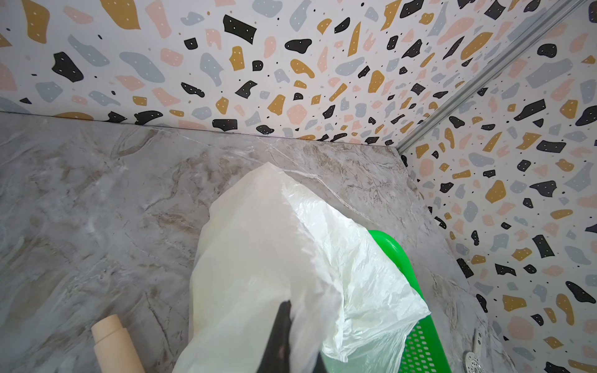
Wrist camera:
> what is distance of the spot at pixel column 403, row 217 to the camera
Maybe 61.6 cm.
> what is distance of the spot at pixel column 400, row 59 to the camera
Maybe 47.2 cm.
> what is distance of the spot at pixel column 325, row 112 to the camera
Maybe 54.6 cm.
> what is distance of the spot at pixel column 462, row 103 to the camera
Maybe 64.9 cm.
> what is distance of the spot at pixel column 127, row 16 to the camera
Maybe 27.1 cm.
